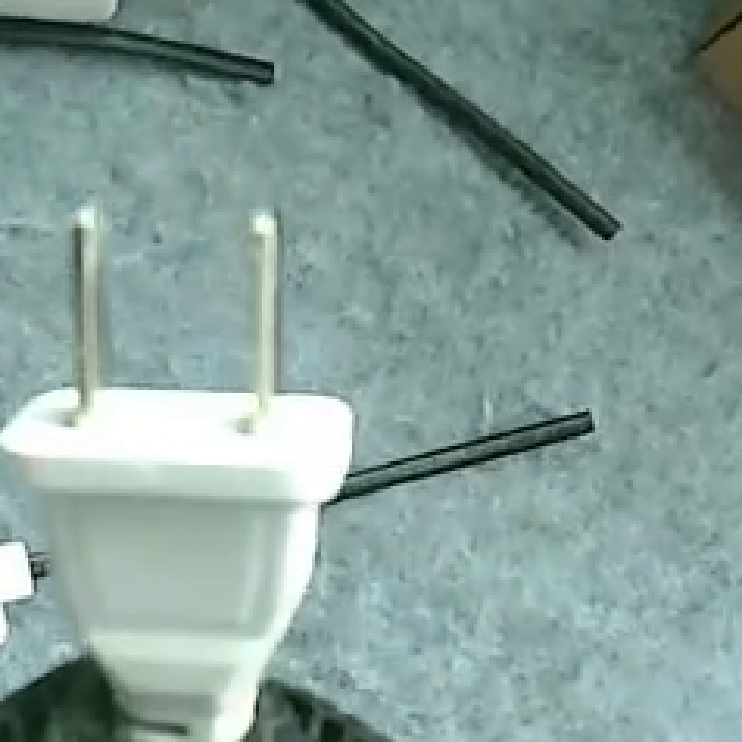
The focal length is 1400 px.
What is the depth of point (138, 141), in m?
0.31
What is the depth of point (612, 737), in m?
0.32
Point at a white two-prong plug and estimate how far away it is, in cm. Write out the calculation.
Location: (185, 500)
Edge pixels: (37, 491), (309, 573)
Apparent size = sqrt((309 - 37)^2 + (573 - 491)^2) = 284 px
Real size: about 2.0 cm
Distance from the camera = focal length * real size / apparent size = 1400 * 2.0 / 284 = 9.9 cm
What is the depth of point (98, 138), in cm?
30.7
